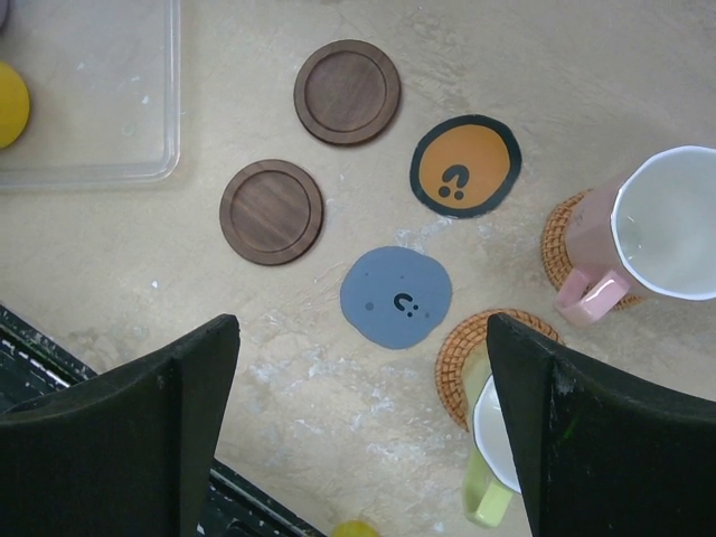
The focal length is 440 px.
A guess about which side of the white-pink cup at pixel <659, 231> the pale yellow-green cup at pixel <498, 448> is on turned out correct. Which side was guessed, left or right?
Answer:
Left
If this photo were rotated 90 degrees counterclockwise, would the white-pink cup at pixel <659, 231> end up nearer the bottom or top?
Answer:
Top
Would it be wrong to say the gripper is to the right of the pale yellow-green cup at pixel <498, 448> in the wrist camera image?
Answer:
Yes
